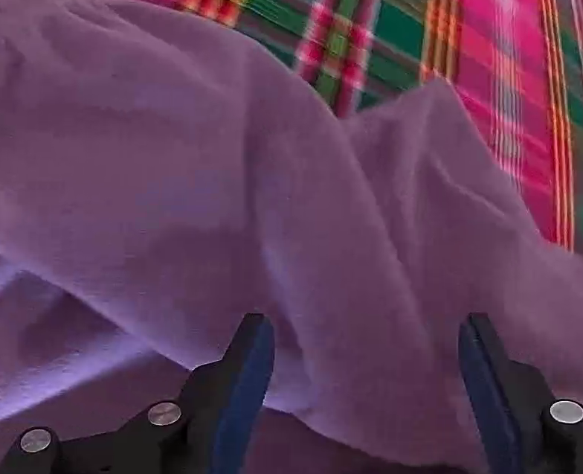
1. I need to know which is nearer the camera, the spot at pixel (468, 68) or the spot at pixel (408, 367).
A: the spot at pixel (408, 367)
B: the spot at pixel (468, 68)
A
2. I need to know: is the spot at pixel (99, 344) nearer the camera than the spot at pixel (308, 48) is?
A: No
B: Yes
B
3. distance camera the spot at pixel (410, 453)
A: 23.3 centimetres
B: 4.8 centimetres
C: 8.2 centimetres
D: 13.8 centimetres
D
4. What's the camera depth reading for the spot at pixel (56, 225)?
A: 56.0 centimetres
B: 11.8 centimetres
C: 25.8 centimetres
B
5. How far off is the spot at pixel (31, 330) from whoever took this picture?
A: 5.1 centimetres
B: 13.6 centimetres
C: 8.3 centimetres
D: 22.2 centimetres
B
